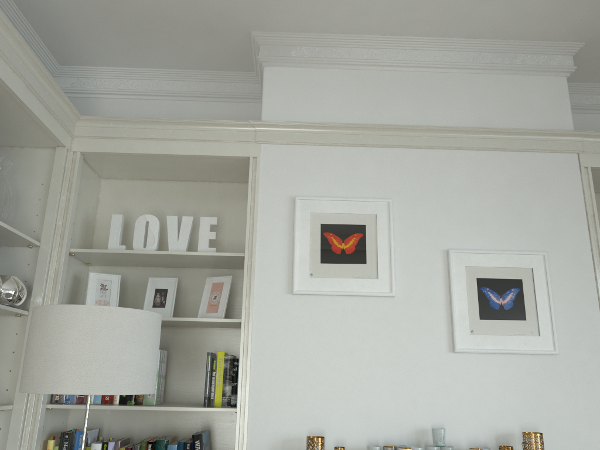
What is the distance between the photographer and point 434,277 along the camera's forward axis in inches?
100

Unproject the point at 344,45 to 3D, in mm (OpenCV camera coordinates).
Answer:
(244, -991, 2867)

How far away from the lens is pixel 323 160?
107 inches

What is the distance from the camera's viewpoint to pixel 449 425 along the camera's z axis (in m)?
2.36

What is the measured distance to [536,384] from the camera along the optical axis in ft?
7.93

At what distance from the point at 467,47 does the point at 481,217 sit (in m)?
0.97

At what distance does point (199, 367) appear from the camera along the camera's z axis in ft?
9.06

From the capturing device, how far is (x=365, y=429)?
92.2 inches

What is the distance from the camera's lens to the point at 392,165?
8.89 ft

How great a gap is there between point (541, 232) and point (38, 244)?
247 centimetres

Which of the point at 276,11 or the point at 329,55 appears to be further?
the point at 329,55

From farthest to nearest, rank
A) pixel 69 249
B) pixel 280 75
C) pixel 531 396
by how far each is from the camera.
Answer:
pixel 280 75 > pixel 69 249 > pixel 531 396

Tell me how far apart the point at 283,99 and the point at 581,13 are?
1.58 metres

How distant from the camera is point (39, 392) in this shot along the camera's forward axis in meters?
1.57

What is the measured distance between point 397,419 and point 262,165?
1.39 metres

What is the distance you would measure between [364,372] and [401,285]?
1.50ft

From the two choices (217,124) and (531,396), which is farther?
(217,124)

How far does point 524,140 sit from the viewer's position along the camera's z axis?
108 inches

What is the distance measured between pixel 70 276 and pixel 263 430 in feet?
4.10

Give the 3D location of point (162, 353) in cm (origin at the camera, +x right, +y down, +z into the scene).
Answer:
(-69, 64, 259)

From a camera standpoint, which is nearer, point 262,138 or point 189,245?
point 262,138

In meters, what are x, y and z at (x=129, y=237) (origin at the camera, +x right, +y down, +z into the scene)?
(-0.97, 0.07, 2.95)

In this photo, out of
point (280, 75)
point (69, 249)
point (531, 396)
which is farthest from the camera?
point (280, 75)
